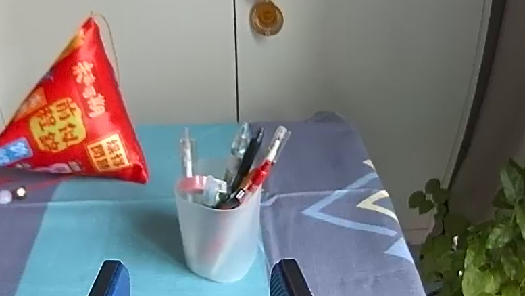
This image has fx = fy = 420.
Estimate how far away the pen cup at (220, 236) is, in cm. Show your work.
Actual size ≈ 7.2 cm
Edge pixels: (181, 237), (260, 236)
Apparent size = √((260 − 181)² + (237 − 236)²) = 79 px
Depth = focal length × actual size / apparent size = 420 × 7.2 / 79 = 38.3 cm
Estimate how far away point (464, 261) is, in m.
0.483
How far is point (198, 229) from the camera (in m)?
0.352
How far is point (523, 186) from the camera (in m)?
0.447
